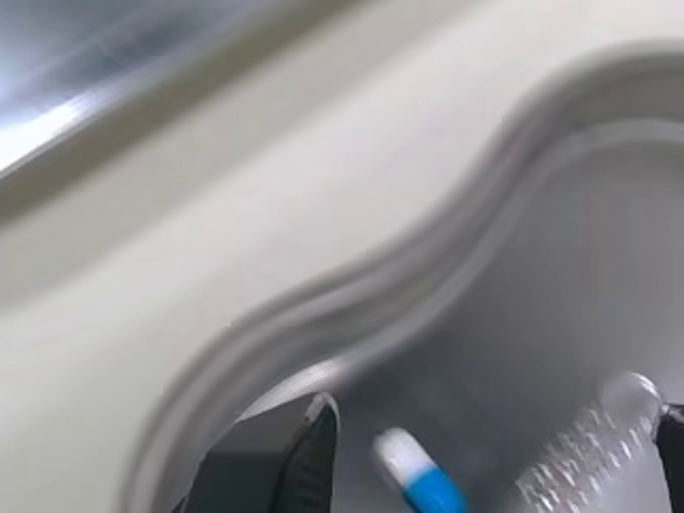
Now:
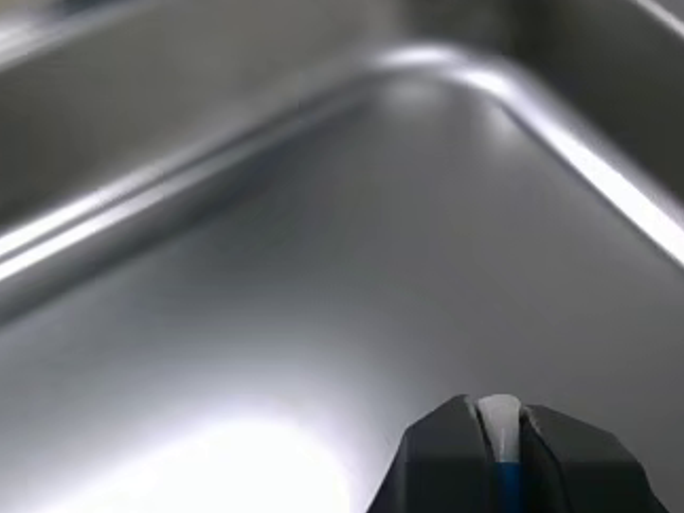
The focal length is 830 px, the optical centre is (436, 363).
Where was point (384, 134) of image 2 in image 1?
out of view
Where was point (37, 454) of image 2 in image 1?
out of view
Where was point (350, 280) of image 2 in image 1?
out of view
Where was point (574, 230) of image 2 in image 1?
out of view
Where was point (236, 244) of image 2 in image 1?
out of view
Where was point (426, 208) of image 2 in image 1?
out of view
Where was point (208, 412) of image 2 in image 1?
out of view
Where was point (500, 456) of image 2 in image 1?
on the gripper
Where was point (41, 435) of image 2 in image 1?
out of view
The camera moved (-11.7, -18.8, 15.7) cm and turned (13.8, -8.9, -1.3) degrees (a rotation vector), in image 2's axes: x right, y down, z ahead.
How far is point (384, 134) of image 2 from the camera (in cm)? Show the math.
Same point in image 1: out of view, so can't triangulate
Depth by eye: about 15.6 cm
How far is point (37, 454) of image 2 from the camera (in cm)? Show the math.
Same point in image 1: out of view, so can't triangulate
Depth by eye: about 12.2 cm
